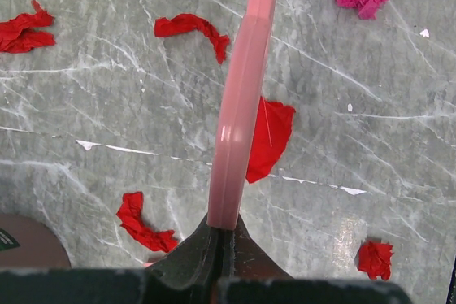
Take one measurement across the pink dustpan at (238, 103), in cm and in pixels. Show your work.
Physical size ≈ 1.2 cm
Edges: (222, 101), (257, 107)
Apparent size = √((257 - 222)² + (107 - 101)²) = 36 px
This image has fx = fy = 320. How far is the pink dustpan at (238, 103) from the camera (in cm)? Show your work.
Depth = focal length × physical size / apparent size = 320 × 1.2 / 36 = 10.7 cm
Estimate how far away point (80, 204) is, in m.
0.366
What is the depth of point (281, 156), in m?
0.342
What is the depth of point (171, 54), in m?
0.353
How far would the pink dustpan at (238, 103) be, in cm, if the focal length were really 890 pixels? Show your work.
Depth = focal length × physical size / apparent size = 890 × 1.2 / 36 = 29.7 cm
